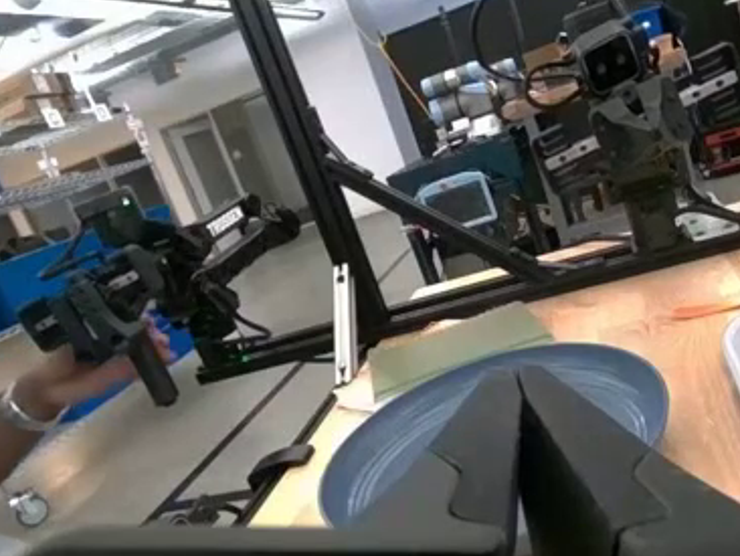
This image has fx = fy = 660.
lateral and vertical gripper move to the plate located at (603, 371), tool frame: Right 101 millimetres, then down 170 millimetres.
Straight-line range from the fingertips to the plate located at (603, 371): 378 millimetres.
